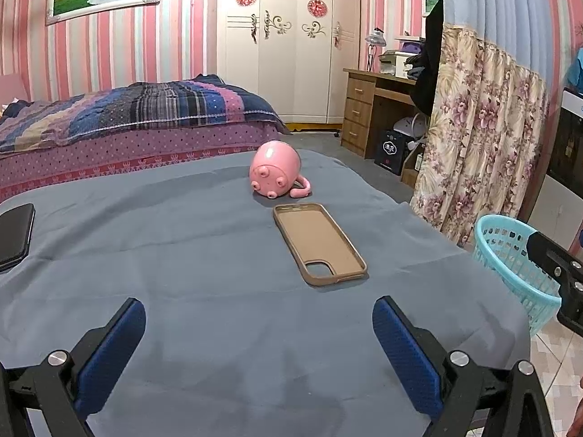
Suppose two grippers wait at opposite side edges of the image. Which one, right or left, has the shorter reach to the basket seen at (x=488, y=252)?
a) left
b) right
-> b
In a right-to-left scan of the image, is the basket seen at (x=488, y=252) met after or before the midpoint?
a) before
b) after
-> a
